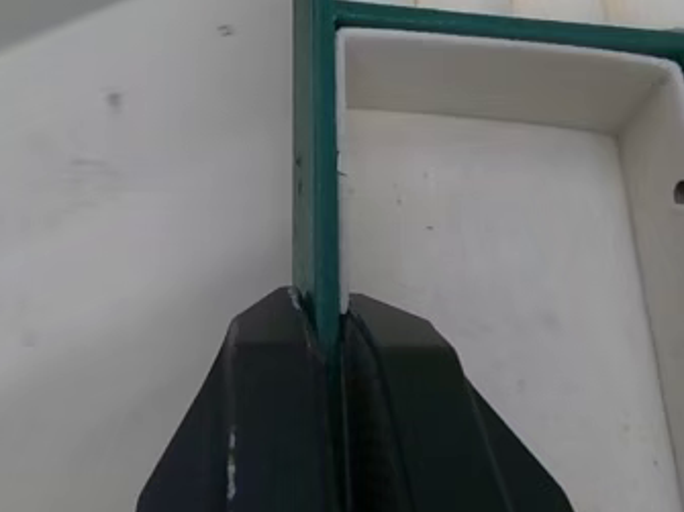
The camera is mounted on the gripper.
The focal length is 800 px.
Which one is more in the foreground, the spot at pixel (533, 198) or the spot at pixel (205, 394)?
the spot at pixel (205, 394)
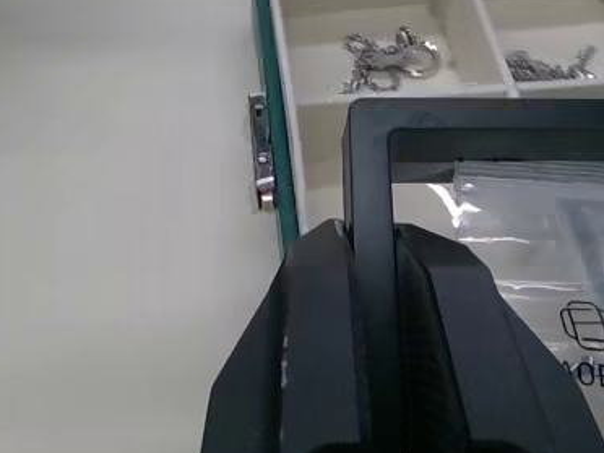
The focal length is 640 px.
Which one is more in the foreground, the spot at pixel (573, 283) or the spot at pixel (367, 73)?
the spot at pixel (573, 283)
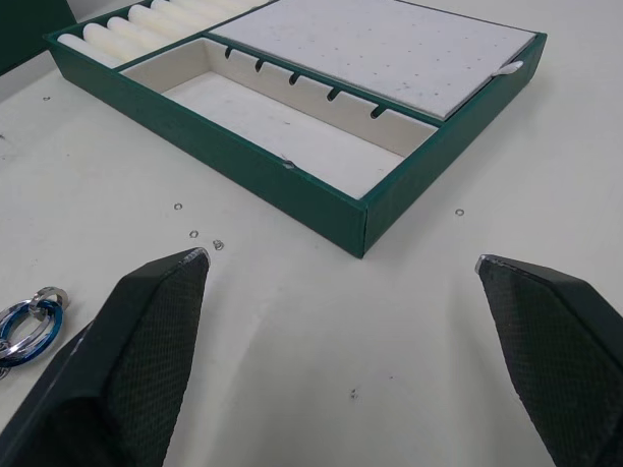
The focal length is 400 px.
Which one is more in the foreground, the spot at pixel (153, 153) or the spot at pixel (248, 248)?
the spot at pixel (248, 248)
